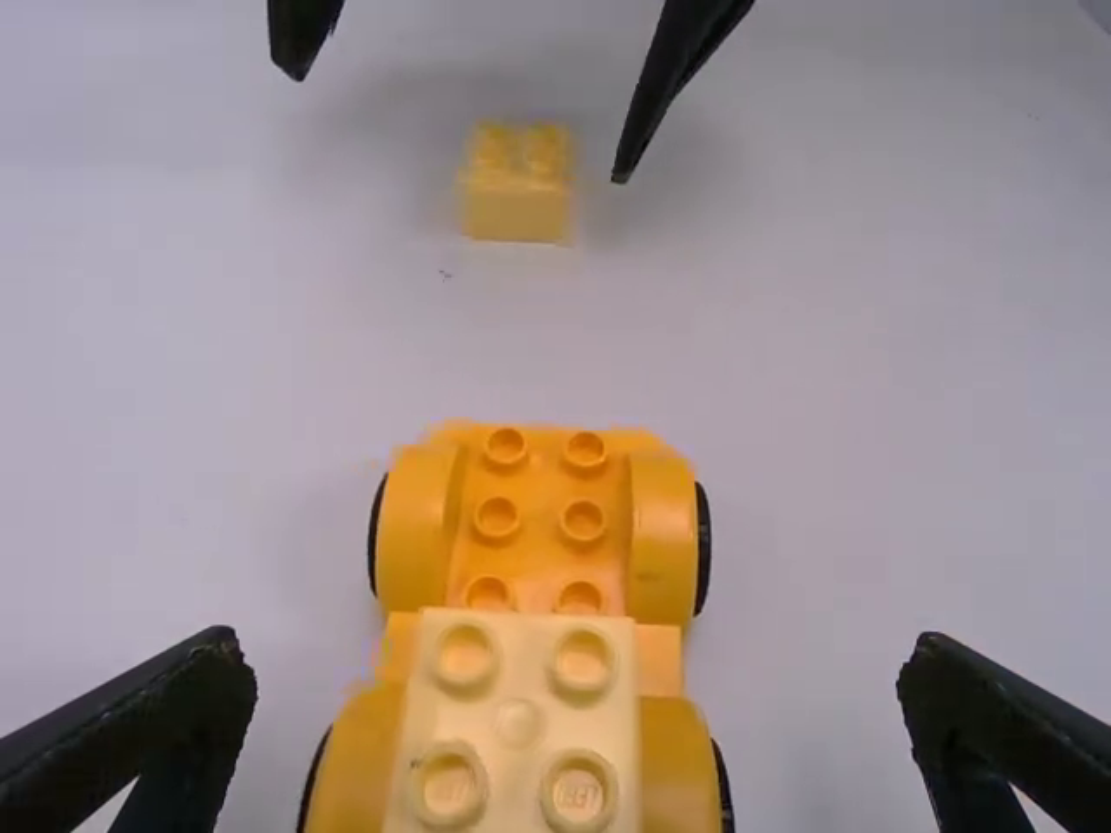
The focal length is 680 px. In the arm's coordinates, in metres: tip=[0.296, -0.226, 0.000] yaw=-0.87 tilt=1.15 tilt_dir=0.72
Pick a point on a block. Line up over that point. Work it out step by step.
Block: at (514, 177)
Spot straight below the gripper: (573, 668)
Offset right in the image ≈ -0.017 m
Offset up in the image ≈ 0.149 m
Image right, in the arm's axes = (cos(yaw), sin(yaw)) = (cos(-0.87), sin(-0.87)) = (0.645, -0.764)
Image up, in the arm's axes = (-sin(yaw), cos(yaw)) = (0.764, 0.645)
Move = offset right × image right + offset up × image up = -0.017 × (0.645, -0.764) + 0.149 × (0.764, 0.645) = (0.103, 0.109) m
Goal = tip + move = (0.296, -0.226) + (0.103, 0.109) = (0.399, -0.117) m
Distance to move = √(0.103² + 0.109²) = 0.150 m
Already lined up (within 0.02 m)? 0.150 ≥ 0.02, so no
